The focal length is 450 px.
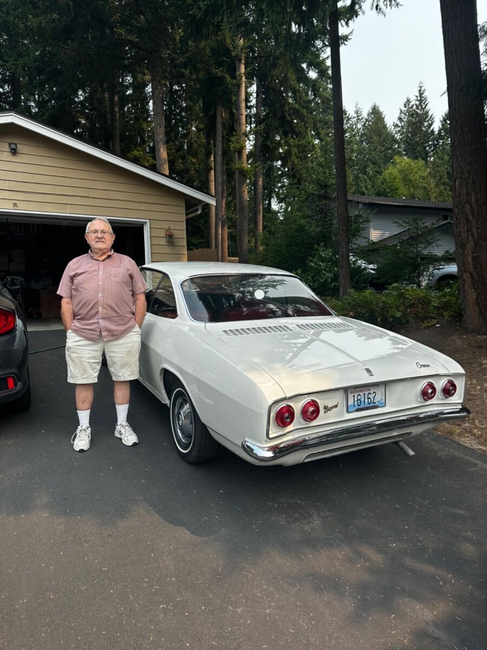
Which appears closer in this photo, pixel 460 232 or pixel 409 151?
pixel 460 232

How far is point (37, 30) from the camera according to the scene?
15.6 metres

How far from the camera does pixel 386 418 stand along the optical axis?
2918 millimetres

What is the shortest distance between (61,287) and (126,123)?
77.4ft

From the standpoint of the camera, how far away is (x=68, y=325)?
3.64 m

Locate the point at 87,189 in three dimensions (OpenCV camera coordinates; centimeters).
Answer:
(-335, -291, 962)

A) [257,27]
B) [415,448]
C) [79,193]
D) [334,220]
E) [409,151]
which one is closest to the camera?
[415,448]

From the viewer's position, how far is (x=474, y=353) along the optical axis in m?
5.46

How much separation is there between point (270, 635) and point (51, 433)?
286cm

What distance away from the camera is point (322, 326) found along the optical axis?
148 inches

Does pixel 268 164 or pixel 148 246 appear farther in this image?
pixel 268 164

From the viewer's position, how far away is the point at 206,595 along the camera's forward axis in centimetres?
213

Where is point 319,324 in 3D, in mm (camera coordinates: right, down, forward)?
(644, -2, 3793)

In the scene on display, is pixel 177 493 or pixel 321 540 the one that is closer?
pixel 321 540

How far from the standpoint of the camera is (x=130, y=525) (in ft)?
8.77

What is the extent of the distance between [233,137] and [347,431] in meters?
14.5

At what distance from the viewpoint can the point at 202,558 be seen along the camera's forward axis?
2.39 meters

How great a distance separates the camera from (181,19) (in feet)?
48.8

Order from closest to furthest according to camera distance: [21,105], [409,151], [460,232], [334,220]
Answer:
[460,232] → [334,220] → [21,105] → [409,151]

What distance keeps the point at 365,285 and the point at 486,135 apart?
554 cm

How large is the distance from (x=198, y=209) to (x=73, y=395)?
7.51m

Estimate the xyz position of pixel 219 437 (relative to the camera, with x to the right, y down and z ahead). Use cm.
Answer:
(-15, 74, 293)

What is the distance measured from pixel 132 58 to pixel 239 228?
726cm
